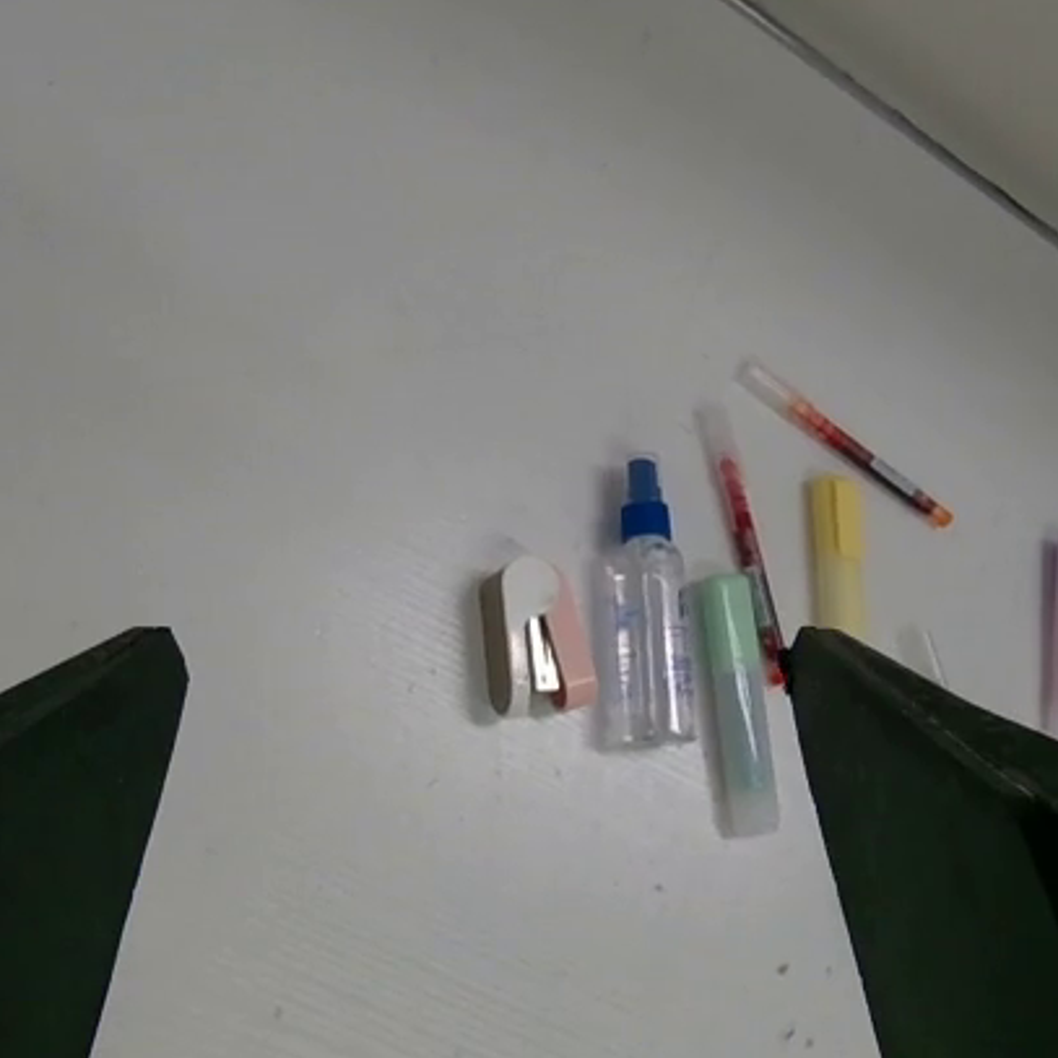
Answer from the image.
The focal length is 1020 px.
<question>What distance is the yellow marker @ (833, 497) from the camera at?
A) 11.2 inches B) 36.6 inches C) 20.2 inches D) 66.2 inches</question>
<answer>C</answer>
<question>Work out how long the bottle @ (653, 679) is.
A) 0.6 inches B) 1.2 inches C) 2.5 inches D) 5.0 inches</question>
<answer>D</answer>
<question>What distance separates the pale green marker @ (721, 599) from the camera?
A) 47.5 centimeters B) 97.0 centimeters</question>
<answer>A</answer>
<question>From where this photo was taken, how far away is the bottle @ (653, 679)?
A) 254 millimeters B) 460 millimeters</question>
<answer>B</answer>
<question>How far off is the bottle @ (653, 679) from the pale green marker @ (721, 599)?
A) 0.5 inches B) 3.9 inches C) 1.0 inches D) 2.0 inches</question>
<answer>D</answer>
